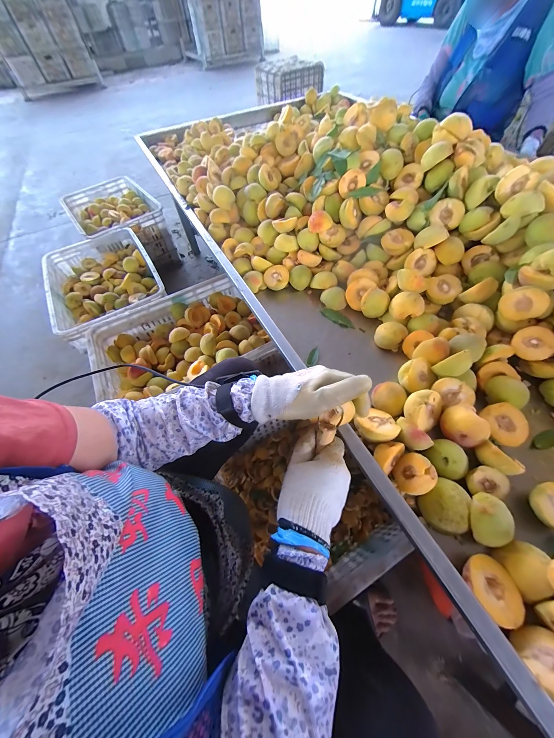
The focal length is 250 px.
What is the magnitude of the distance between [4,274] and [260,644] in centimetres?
205.7

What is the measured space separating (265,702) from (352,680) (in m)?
0.198

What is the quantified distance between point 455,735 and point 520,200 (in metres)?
1.059

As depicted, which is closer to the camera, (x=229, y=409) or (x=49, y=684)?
(x=49, y=684)

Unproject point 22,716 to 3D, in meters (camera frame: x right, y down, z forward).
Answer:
(-0.121, 0.165, 0.117)

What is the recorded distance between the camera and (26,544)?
0.156 m

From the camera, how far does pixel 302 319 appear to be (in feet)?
1.828

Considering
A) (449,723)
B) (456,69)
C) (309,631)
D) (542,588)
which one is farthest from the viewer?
(456,69)

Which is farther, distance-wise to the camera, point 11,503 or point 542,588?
point 542,588

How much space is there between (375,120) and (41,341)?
4.724 feet

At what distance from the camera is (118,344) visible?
2.598ft

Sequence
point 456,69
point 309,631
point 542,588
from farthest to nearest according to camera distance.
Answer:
point 456,69
point 542,588
point 309,631

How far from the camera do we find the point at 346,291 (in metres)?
0.538

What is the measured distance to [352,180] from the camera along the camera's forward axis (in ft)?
1.797

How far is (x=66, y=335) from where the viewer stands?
2.478 ft

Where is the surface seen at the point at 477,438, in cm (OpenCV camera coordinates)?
(28.1, 9.8, 34.8)

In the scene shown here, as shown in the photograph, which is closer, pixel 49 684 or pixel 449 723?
pixel 49 684

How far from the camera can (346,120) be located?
25.14 inches

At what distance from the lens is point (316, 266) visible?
599 mm

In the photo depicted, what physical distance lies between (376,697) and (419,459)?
0.264 meters

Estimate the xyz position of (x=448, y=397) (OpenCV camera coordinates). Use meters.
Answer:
(0.279, 0.047, 0.403)

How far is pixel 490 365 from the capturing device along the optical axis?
0.425m

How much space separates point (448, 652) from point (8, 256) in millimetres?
2502
